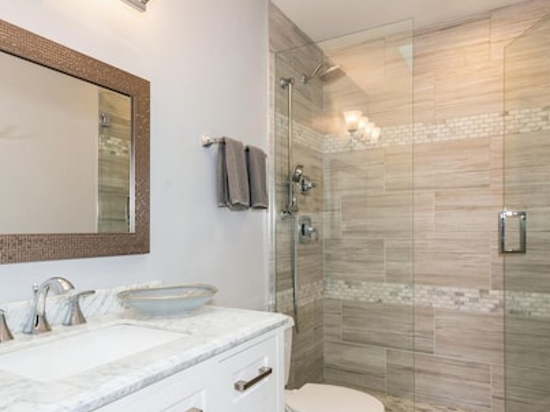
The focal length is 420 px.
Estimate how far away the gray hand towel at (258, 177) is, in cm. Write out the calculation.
Edge pixels: (256, 146), (259, 209)
Actual size ≈ 30.9 cm
Size in pixels = √((259 - 256)² + (209 - 146)²) = 63 px
Depth = focal length · actual size / size in pixels = 420 · 30.9 / 63 = 206.0 cm
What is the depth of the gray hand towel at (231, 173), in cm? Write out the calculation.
Edge pixels: (233, 138), (232, 209)
Actual size ≈ 32.2 cm
Size in pixels = √((233 - 232)² + (209 - 138)²) = 71 px
Depth = focal length · actual size / size in pixels = 420 · 32.2 / 71 = 190.5 cm
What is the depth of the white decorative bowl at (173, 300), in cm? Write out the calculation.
Edge pixels: (118, 300), (215, 294)
Actual size ≈ 31.9 cm
Size in pixels = √((215 - 118)² + (300 - 294)²) = 97 px
Depth = focal length · actual size / size in pixels = 420 · 31.9 / 97 = 138.1 cm
